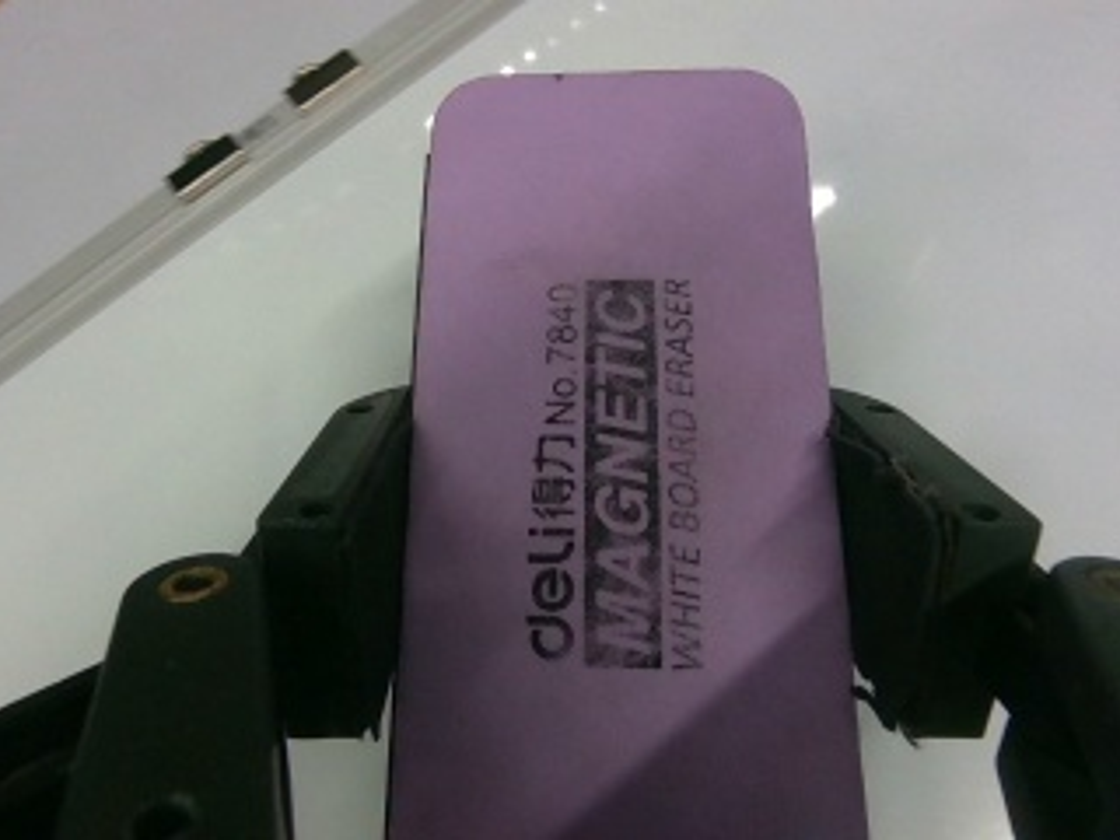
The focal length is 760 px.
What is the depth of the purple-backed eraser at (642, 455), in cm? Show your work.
Actual size: about 4.5 cm
Opposite edges: (414, 455), (827, 455)
Size in the image = 827 - 414 = 413 px
Distance from the camera = focal length * actual size / size in the image = 760 * 4.5 / 413 = 8.3 cm
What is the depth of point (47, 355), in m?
0.17
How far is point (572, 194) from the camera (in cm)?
9.1
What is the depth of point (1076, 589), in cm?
6.3
